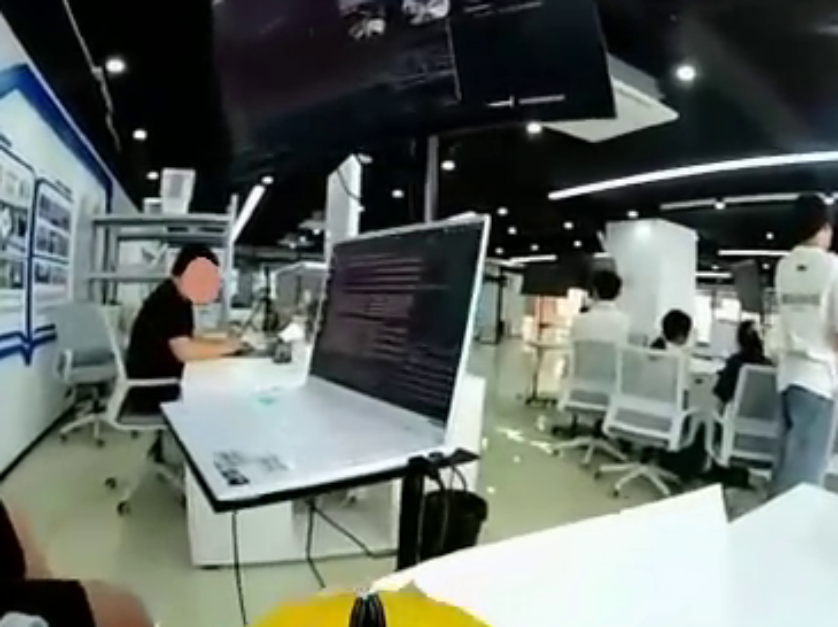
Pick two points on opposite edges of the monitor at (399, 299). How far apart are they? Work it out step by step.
True size ≈ 21.9 cm
Opposite edges: (380, 400), (413, 228)
Size in the image = √((413 − 380)² + (400 − 228)²) = 175 px
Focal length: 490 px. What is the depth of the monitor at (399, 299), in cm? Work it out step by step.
Distance = focal length × true size ÷ size in the image = 490 × 21.9 ÷ 175 = 61.3 cm
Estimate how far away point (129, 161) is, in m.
4.556
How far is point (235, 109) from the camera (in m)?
0.678
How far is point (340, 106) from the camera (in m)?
0.575
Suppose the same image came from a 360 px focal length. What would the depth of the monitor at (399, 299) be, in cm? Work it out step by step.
Distance = focal length × true size ÷ size in the image = 360 × 21.9 ÷ 175 = 45.1 cm
